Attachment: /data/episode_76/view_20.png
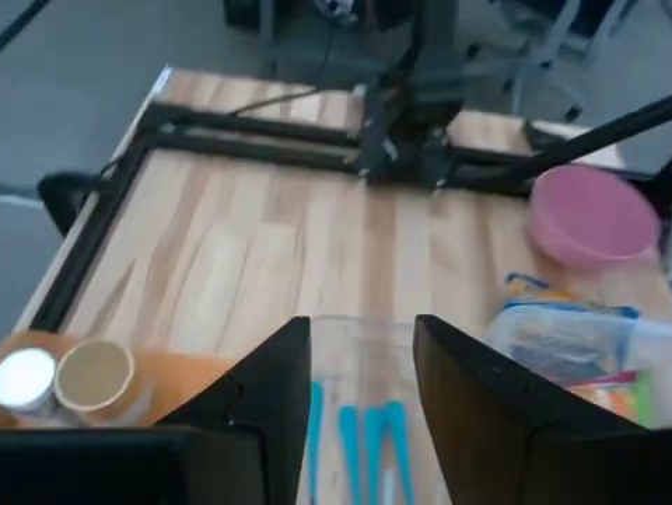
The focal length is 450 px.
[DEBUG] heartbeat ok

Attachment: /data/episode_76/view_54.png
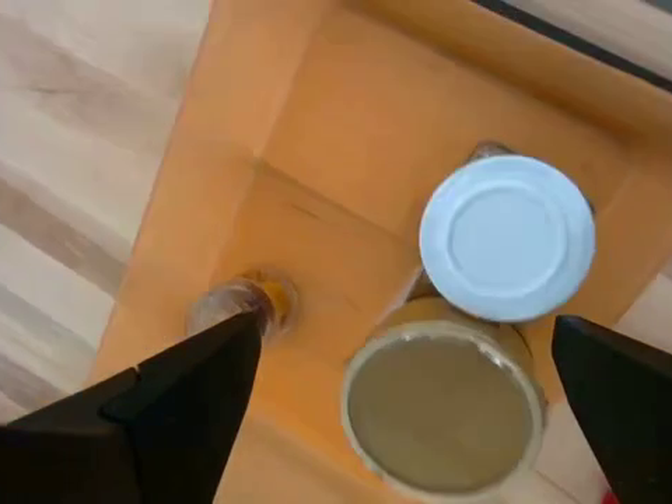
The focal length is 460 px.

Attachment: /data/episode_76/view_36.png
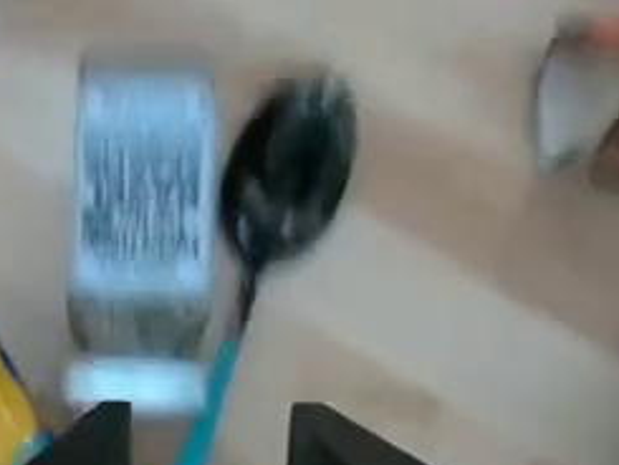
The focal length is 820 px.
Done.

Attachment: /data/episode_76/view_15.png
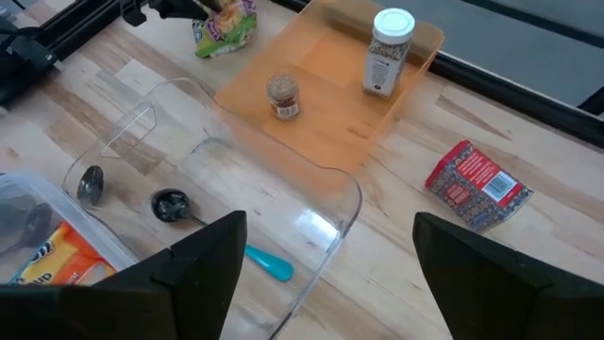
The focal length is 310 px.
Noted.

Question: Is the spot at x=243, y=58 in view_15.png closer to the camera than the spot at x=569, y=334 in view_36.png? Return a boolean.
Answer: false

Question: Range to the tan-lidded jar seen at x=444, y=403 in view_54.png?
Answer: about 0.128 meters

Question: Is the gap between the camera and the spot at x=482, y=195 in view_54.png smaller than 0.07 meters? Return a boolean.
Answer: false

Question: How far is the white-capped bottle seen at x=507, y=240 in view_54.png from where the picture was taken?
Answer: about 0.116 meters

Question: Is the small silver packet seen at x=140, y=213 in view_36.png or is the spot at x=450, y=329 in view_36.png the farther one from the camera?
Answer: the spot at x=450, y=329 in view_36.png

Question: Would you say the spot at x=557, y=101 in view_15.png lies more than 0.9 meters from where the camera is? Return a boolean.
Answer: false

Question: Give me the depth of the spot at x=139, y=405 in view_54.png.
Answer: about 0.064 meters

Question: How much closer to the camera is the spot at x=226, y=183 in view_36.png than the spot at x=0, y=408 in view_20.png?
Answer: 0.118 meters

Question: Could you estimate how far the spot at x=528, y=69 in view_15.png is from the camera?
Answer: about 1.509 meters

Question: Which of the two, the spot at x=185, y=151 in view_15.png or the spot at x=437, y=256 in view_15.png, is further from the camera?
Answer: the spot at x=185, y=151 in view_15.png

